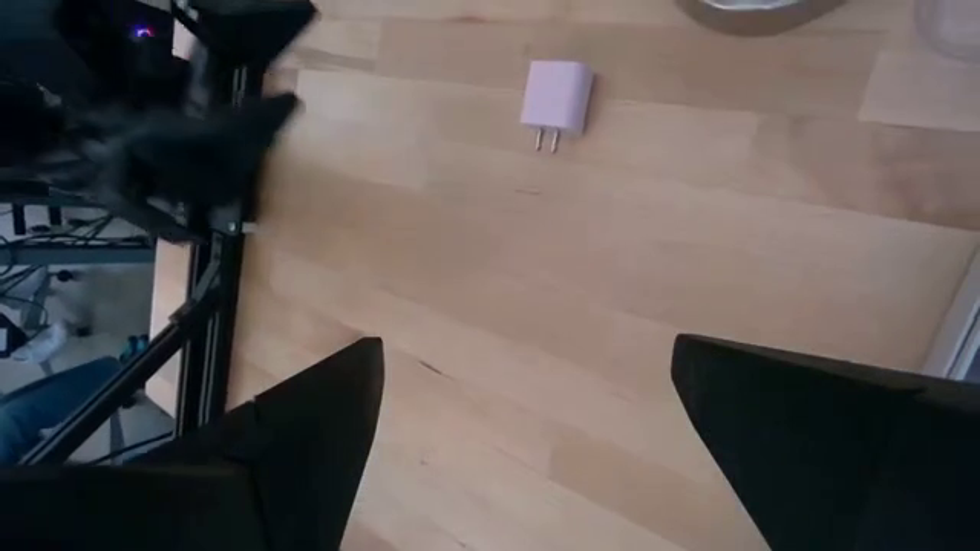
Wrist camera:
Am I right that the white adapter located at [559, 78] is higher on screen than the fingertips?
yes
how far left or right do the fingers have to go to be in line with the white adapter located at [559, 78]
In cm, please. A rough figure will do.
4 right
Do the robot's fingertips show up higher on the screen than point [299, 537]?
yes
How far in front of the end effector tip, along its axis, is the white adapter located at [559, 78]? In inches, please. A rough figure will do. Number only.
11
